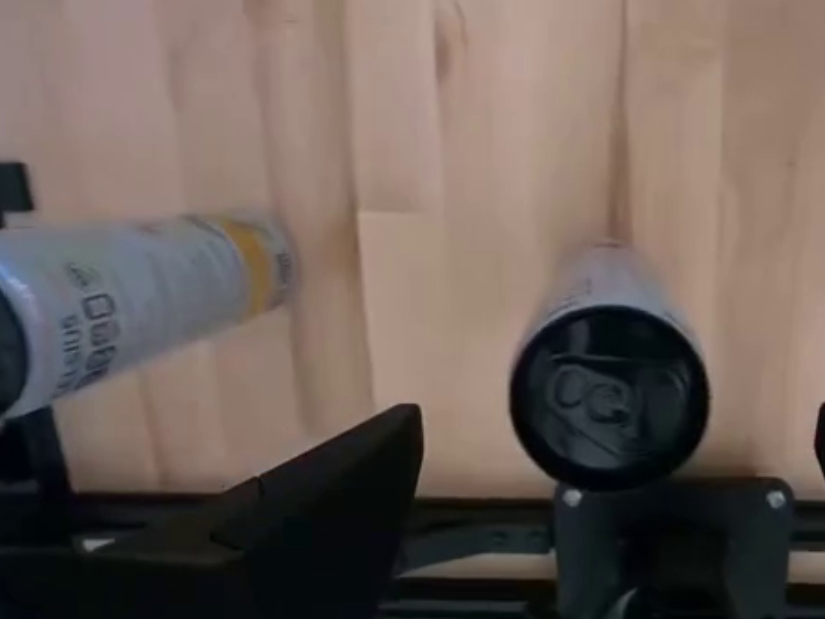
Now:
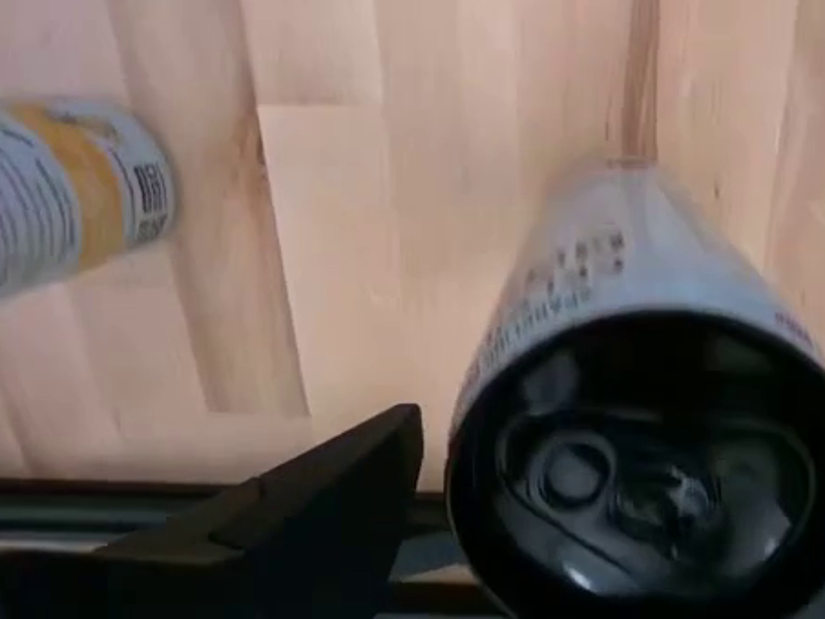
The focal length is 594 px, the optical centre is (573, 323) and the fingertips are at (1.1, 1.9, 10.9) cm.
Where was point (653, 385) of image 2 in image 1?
[605, 344]
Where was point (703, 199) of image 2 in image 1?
[667, 269]
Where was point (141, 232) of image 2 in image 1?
[277, 299]
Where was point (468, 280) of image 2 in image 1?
[500, 330]
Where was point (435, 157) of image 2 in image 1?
[478, 245]
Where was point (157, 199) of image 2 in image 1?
[288, 276]
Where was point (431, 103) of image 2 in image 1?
[476, 209]
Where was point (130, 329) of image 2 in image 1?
[252, 373]
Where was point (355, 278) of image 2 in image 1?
[419, 332]
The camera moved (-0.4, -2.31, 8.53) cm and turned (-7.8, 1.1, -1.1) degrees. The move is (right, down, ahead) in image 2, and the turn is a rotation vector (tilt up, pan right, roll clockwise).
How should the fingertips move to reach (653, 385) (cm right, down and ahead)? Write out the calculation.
In image 1: (605, 344)
Lens distortion: small
Corrected for the turn = (605, 344) rotated by (7.8, -1.1, 1.1) degrees = (594, 263)
Disparity in y = 263 - 385 = -122 px
Pixels from centre = 263 - 323 = -60 px
Depth = (focal length * move down - pixels from centre * move ahead) / disparity = (594 * (-2.31) - (-60) * 8.53) / (-122) = (-1372.14 - (-511.8)) / (-122) = -860.34 / (-122) = 7.1 cm
Right of the camera = (x - centre x) * depth / focal length = (653 - 573) * 7.1 / 594 = 1.0 cm
Down from the camera = (y - centre y) * depth / focal length = (385 - 323) * 7.1 / 594 = 0.7 cm
From the fingertips = (right, down, depth) - fingertips = (1.0, 0.7, 7.1) - (1.1, 1.9, 10.9) = (-0.1, -1.2, -3.8) cm
If I closed now, would that point be between the fingertips? no
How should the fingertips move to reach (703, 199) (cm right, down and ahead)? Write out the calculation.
In image 1: (667, 269)
Lens distortion: small
Corrected for the turn = (667, 269) rotated by (7.8, -1.1, 1.1) degrees = (659, 188)
Disparity in x = 659 - 703 = -44 px
Pixels from centre = 659 - 573 = 86 px
Depth = (focal length * move right - pixels from centre * move ahead) / disparity = (594 * (-0.4) - 86 * 8.53) / (-44) = (-237.6 - 733.58) / (-44) = -971.18 / (-44) = 22.1 cm
Right of the camera = (x - centre x) * depth / focal length = (703 - 573) * 22.1 / 594 = 4.8 cm
Down from the camera = (y - centre y) * depth / focal length = (199 - 323) * 22.1 / 594 = -4.6 cm
From the fingertips = (right, down, depth) - fingertips = (4.8, -4.6, 22.1) - (1.1, 1.9, 10.9) = (3.7, -6.5, 11.2) cm
If I closed now, would that point be between the fingertips? no
